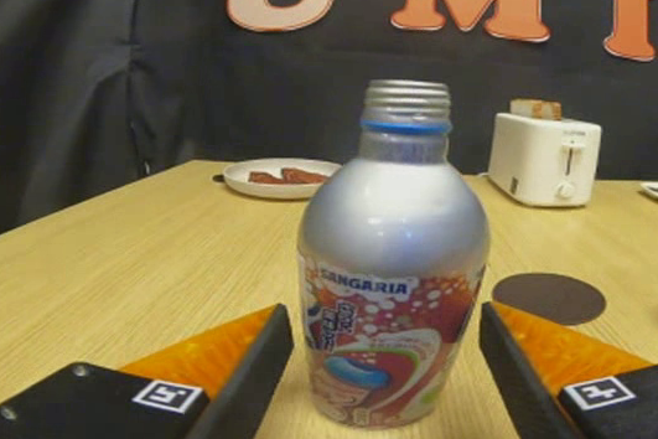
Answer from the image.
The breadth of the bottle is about 6.2 centimeters.
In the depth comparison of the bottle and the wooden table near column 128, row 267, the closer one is the bottle.
